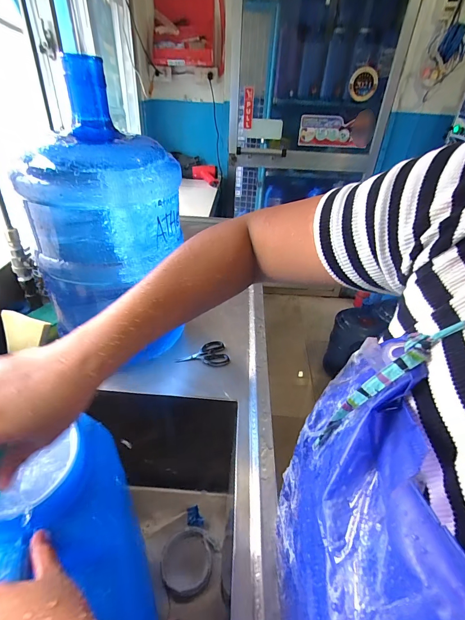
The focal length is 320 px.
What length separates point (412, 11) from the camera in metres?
1.462

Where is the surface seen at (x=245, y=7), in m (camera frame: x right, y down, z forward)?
(0.076, -1.746, 1.838)

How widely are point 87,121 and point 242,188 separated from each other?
2.484 metres

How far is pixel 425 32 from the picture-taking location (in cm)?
146.1

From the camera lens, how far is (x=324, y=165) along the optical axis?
6.502 ft

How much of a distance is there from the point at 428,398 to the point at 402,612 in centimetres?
10.0

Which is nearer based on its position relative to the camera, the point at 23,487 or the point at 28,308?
the point at 23,487

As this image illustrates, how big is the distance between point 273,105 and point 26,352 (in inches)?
110.53

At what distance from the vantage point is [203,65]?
5.613 feet

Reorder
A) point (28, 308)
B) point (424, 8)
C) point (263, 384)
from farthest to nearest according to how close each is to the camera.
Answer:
point (424, 8)
point (28, 308)
point (263, 384)

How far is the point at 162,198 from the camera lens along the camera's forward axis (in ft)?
1.600

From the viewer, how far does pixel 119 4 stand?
4.586ft

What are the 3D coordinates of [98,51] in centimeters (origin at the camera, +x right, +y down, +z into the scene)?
(-59.4, -114.4, 141.3)

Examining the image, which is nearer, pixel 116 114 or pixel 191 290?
pixel 191 290

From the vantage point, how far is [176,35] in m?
1.693

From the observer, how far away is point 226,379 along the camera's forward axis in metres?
0.625

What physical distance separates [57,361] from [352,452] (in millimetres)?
227

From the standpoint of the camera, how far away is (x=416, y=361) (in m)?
0.184

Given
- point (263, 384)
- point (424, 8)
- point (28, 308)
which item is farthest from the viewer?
point (424, 8)

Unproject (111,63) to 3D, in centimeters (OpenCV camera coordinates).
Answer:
(-55.2, -112.2, 145.3)

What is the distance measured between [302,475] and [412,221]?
0.210 m

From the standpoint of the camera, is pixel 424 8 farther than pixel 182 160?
No

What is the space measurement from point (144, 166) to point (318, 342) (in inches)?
71.45
